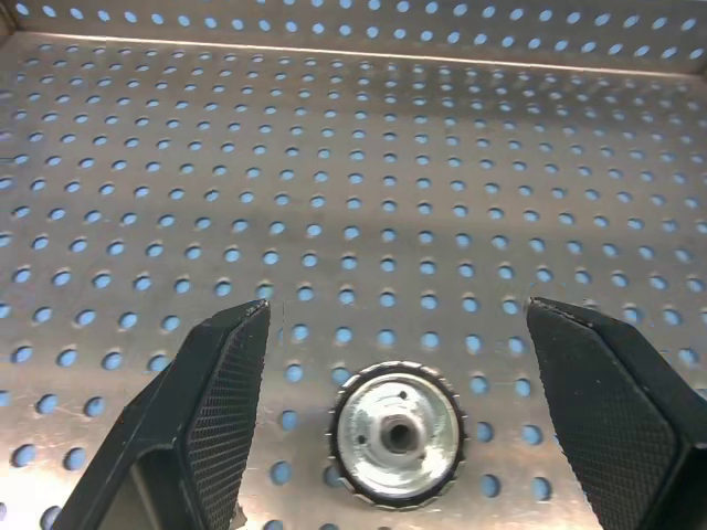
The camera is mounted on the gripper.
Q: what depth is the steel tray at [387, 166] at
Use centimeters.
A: About 22.5 centimeters from the camera.
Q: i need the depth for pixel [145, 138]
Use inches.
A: Close to 8.9 inches.
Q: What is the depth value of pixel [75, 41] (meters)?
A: 0.269 meters, roughly.
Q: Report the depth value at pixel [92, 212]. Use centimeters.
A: The depth is 20.0 centimeters.
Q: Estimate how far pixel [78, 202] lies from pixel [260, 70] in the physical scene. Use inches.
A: My estimate is 5.1 inches.
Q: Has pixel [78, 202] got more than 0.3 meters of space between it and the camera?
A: no
